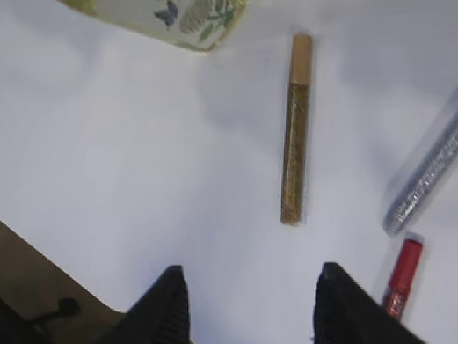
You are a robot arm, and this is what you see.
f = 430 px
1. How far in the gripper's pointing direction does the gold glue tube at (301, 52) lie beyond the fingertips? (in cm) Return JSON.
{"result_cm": 20.3}
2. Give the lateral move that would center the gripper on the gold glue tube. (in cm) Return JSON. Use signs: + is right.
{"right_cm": 4.0}
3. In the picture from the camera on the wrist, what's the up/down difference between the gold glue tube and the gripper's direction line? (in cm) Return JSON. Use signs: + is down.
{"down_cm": -3.4}
